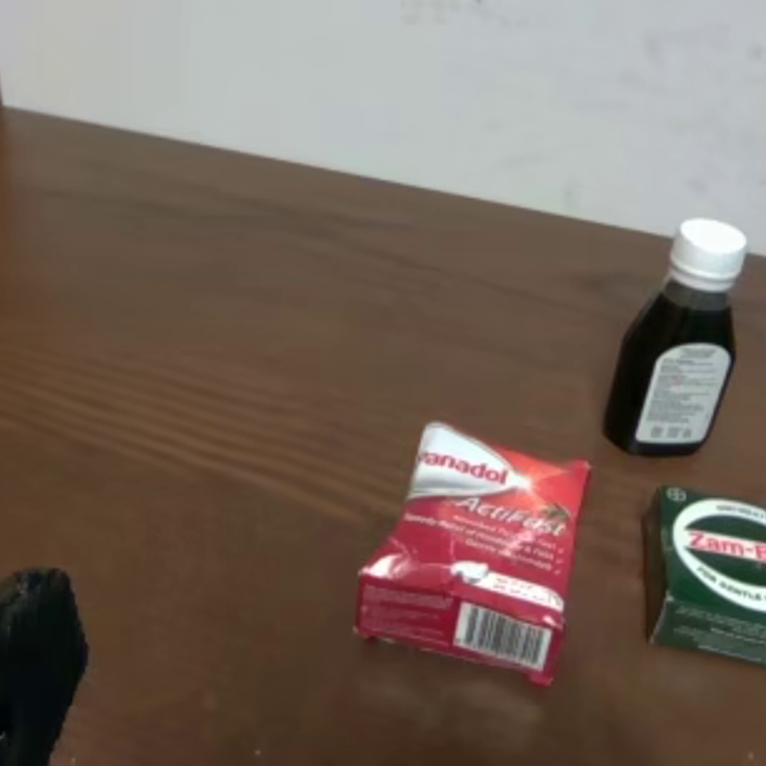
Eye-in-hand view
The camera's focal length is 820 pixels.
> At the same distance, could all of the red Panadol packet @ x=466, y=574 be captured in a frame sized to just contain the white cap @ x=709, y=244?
no
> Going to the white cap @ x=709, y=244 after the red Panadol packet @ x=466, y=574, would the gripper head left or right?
right
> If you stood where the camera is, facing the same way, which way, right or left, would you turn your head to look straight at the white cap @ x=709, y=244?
right
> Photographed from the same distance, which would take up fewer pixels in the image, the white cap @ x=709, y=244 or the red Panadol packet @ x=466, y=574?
the white cap
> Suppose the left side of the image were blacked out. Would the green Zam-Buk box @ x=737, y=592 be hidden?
no
